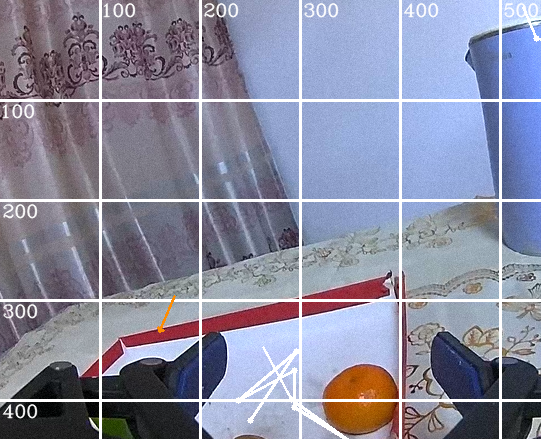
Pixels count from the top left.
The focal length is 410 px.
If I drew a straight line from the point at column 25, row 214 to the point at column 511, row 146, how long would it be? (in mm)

A straight line from the point at column 25, row 214 to the point at column 511, row 146 would be 1076 millimeters long.

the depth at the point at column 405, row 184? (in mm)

The point at column 405, row 184 appears at a camera distance of 1113 millimeters.

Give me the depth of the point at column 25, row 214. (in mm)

The distance between the lens and the point at column 25, row 214 is 959 millimeters.

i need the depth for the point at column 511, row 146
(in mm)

The point at column 511, row 146 is at a depth of 345 millimeters.

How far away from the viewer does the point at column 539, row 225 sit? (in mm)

The distance from the camera to the point at column 539, row 225 comes out to 338 millimeters.

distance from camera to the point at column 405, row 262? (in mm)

The z-distance from the camera to the point at column 405, row 262 is 462 millimeters.

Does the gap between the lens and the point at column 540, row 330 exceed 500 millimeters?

no

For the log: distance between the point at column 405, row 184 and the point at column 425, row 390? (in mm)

The straight-line distance between the point at column 405, row 184 and the point at column 425, row 390 is 941 millimeters.

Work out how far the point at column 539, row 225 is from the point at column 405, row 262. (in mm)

Measured in 3D, the distance from the point at column 539, row 225 to the point at column 405, row 262 is 166 millimeters.

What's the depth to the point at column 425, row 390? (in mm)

The distance between the lens and the point at column 425, row 390 is 239 millimeters.

